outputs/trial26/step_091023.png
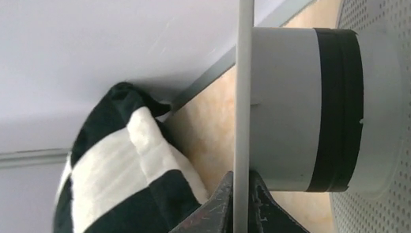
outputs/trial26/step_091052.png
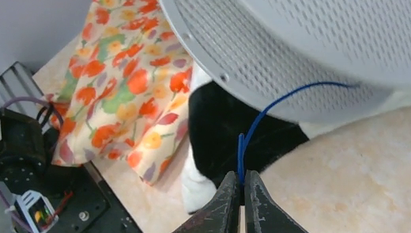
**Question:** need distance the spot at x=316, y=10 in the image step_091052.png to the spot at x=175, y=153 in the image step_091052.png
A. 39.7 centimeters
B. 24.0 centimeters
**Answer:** A

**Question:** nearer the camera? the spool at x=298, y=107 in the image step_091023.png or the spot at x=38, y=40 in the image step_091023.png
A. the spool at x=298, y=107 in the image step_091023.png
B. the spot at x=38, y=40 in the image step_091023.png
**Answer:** A

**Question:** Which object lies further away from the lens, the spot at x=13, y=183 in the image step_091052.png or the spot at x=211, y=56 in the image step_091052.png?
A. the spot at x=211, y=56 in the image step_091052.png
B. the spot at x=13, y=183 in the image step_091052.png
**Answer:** B

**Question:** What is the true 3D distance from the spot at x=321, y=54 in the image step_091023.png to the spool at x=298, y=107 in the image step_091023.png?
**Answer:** 2.7 centimeters

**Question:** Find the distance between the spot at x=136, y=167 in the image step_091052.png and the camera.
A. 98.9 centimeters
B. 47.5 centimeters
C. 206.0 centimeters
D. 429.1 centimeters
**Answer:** B

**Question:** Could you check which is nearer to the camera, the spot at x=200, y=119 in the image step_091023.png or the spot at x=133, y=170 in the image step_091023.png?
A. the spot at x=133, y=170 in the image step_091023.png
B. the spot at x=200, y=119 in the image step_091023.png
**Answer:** A

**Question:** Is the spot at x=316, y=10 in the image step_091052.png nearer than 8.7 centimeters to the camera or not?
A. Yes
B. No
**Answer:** B

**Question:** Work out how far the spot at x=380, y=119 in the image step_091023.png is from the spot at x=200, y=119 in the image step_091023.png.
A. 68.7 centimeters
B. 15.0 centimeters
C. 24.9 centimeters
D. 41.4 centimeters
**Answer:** D

